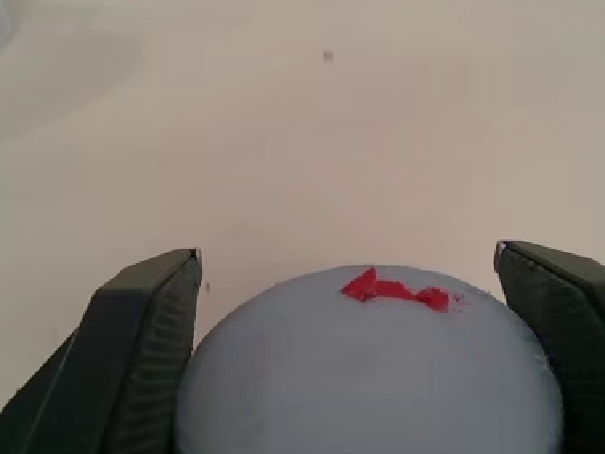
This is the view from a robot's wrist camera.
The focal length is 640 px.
Please tell me the depth of the round flat grey lid at pixel [366, 427] as seen from the camera.
~69mm
which one is more distant point [34, 422] or point [498, 318]
Point [498, 318]
How far into the scene is point [397, 347], counting from the camera?
~78mm
Check: point [389, 448] nearer than 49mm to camera? Reply YES or NO.
NO
What's the spatial distance between point [445, 360] and point [397, 347]?
~6mm
distance from camera to point [445, 360]?
~77mm
Tell me how far it is between the round flat grey lid at pixel [366, 427] and point [498, 318].
~25mm
